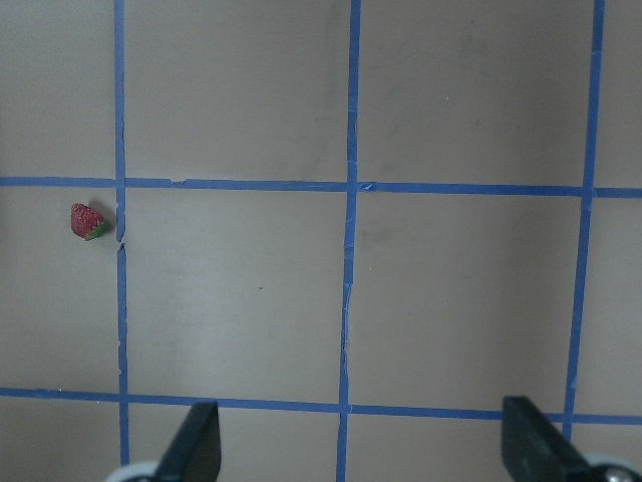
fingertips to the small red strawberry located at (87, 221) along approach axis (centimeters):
31.4
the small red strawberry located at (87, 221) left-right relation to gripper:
left
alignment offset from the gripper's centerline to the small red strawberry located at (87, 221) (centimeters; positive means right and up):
-25.3, 4.7
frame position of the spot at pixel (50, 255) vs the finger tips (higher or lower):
higher
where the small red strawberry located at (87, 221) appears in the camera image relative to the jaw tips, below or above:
above
